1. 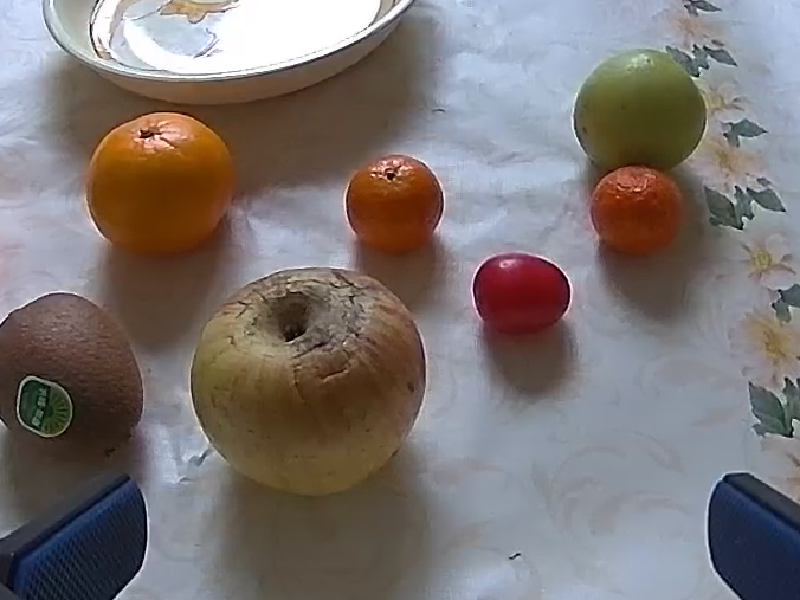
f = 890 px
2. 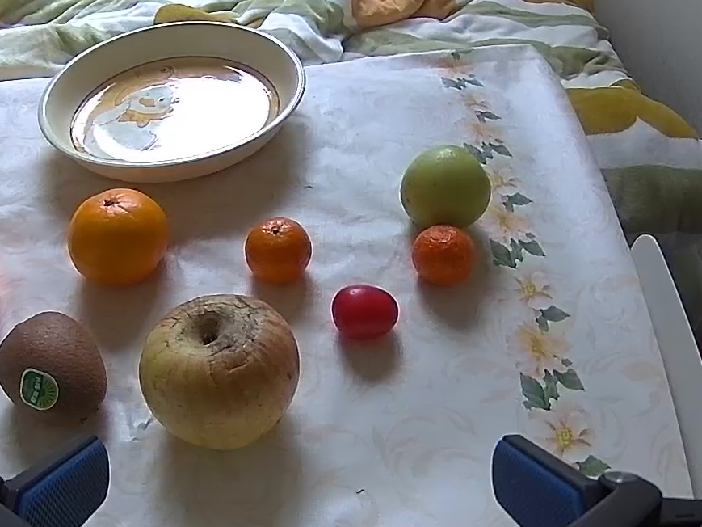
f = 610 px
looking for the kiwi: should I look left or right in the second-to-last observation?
left
